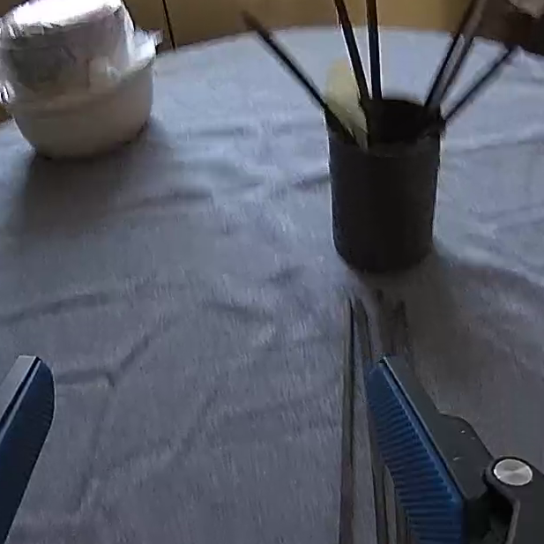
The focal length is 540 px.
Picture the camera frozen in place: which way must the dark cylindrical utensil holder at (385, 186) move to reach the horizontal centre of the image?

Left.

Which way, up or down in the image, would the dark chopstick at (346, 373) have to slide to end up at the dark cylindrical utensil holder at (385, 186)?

Up.

